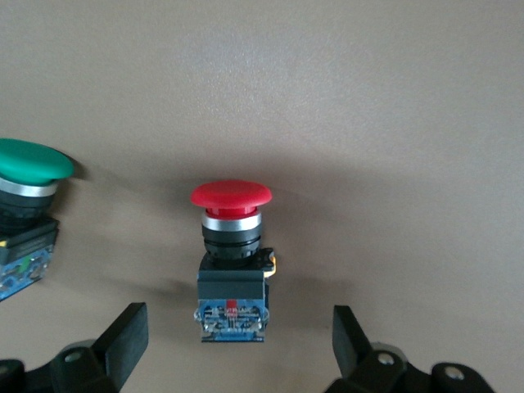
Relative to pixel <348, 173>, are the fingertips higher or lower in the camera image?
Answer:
lower
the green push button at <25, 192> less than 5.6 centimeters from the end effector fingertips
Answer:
no
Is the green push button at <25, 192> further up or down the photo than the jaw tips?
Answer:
up
